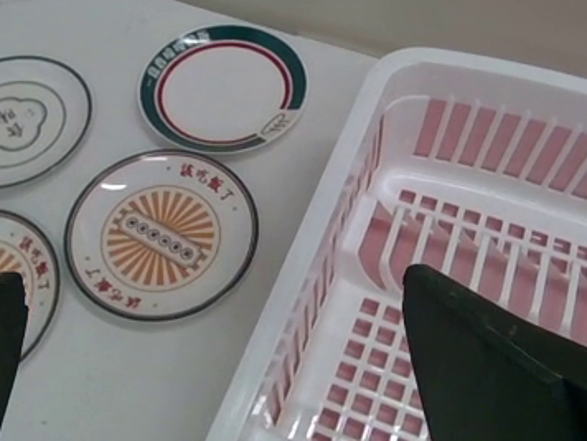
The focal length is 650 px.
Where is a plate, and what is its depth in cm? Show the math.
Location: (160, 235)
Endpoints: (65, 236), (256, 236)
Span in the image = 256 - 65 = 191 px
True span ≈ 17.5 cm
Distance = focal length * true span / span in the image = 650 * 17.5 / 191 = 59.6 cm
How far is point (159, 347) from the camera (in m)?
0.549
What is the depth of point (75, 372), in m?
0.542
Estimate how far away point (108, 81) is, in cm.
71.5
